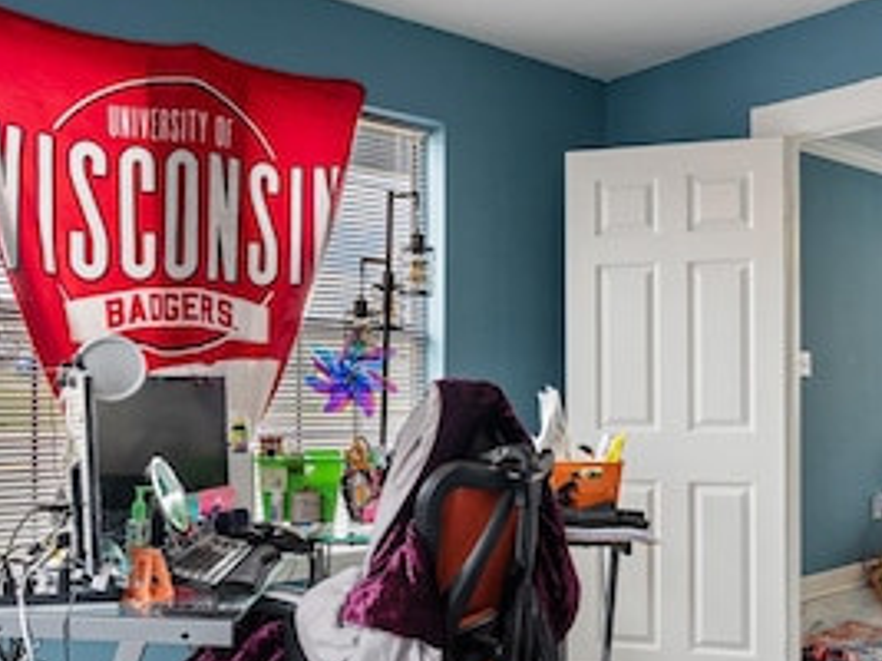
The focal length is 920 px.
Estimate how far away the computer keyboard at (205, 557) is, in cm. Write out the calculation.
Edge pixels: (168, 552), (252, 552)
Real size ≈ 18.3 cm
Size in pixels = 252 − 168 = 84 px
Distance from the camera = focal length × real size ÷ size in pixels = 920 × 18.3 ÷ 84 = 200.4 cm
